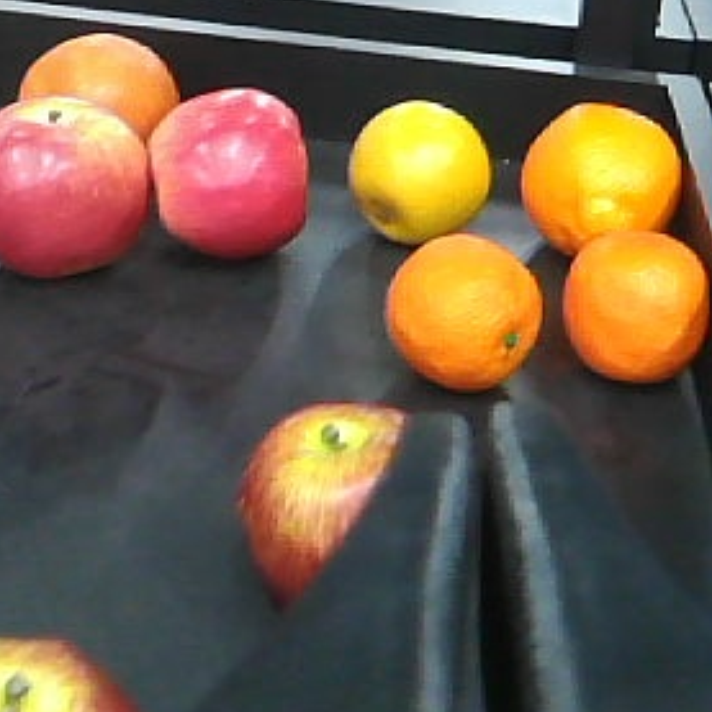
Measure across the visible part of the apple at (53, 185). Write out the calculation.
Actual size ≈ 9.5 cm
Edge pixels: (53, 96), (53, 276)
Apparent size = 276 - 96 = 180 px
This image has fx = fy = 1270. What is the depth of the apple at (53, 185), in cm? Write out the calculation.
Distance from the camera = focal length · actual size / apparent size = 1270 · 9.5 / 180 = 67.0 cm
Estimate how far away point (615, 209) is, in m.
0.716
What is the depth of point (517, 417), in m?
0.116
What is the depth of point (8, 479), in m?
0.528
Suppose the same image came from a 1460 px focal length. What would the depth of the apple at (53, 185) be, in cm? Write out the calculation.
Distance from the camera = focal length · actual size / apparent size = 1460 · 9.5 / 180 = 77.1 cm
